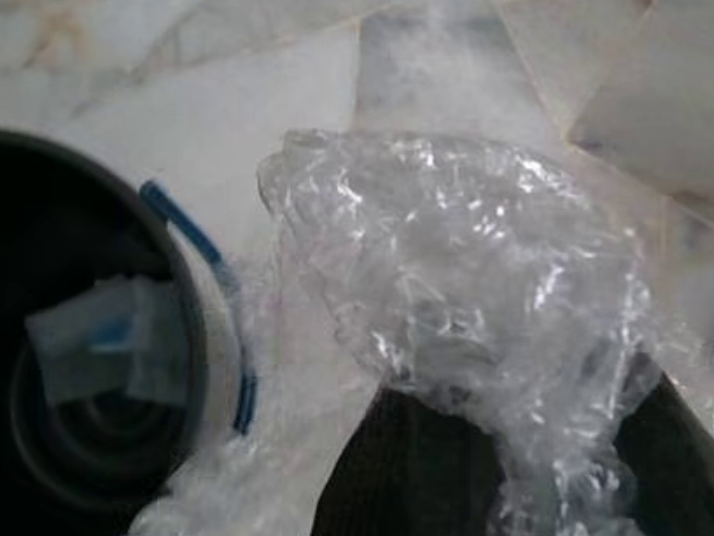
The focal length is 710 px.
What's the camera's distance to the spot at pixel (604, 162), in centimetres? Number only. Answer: 74
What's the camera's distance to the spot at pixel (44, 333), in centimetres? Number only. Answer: 66
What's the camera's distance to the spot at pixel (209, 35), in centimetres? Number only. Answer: 77
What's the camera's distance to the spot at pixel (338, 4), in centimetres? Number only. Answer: 77
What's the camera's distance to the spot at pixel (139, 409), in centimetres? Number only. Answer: 63
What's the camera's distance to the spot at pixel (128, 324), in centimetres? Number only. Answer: 66
